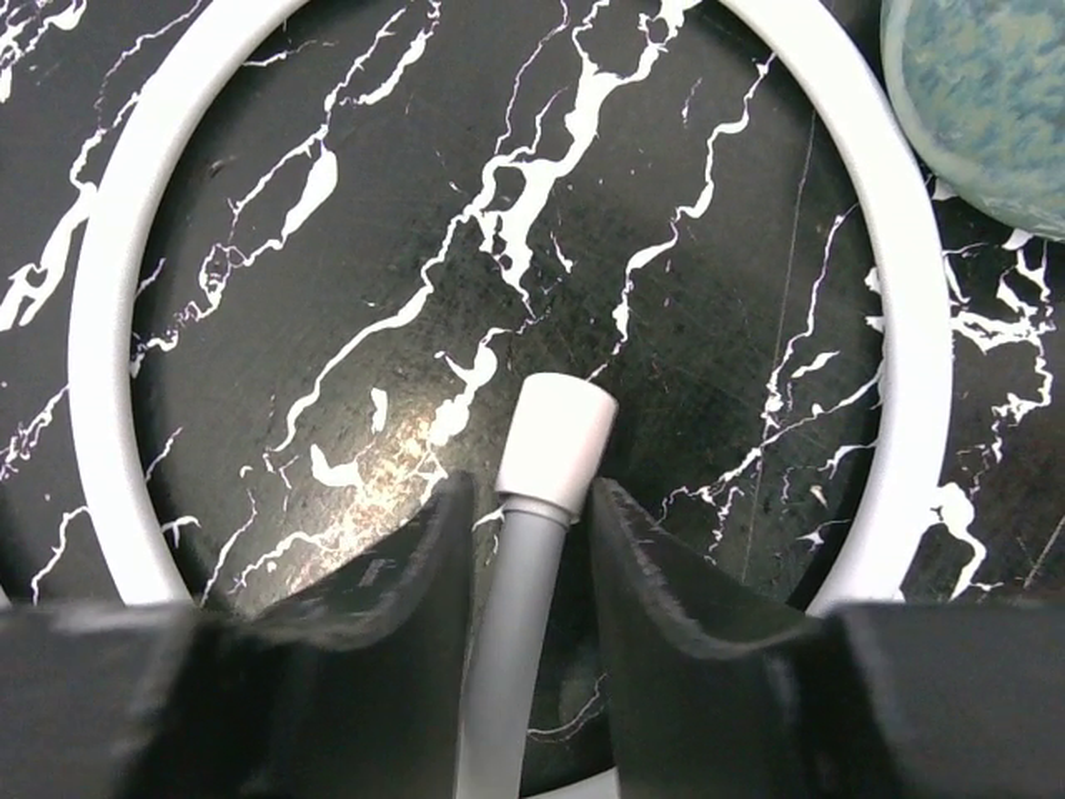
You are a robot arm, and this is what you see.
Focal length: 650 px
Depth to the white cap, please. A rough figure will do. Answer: Roughly 6 inches
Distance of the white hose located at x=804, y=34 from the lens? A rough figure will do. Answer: Roughly 6 inches
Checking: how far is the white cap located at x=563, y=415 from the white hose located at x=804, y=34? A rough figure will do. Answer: Roughly 4 inches
